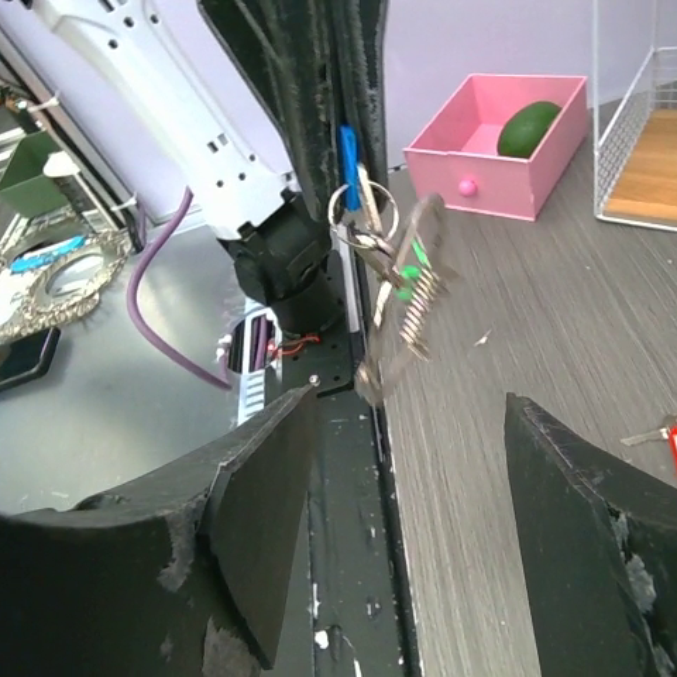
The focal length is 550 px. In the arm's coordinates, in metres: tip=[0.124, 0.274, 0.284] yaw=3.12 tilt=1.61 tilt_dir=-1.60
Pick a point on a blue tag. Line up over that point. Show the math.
Blue tag: at (349, 137)
Spot straight below the gripper: (520, 649)
Offset right in the image ≈ -0.001 m
Offset up in the image ≈ 0.042 m
Image right, in the arm's axes = (cos(yaw), sin(yaw)) = (cos(3.12), sin(3.12)) = (-1.000, 0.022)
Image up, in the arm's axes = (-sin(yaw), cos(yaw)) = (-0.022, -1.000)
Move = offset right × image right + offset up × image up = -0.001 × (-1.000, 0.022) + 0.042 × (-0.022, -1.000) = (0.000, -0.042) m
Target = tip + move = (0.124, 0.274) + (0.000, -0.042) = (0.124, 0.232) m
Length of the move = √(0.000² + (-0.042)²) = 0.042 m
Lined up to begin with (within 0.02 m)? 0.042 ≥ 0.02, so no
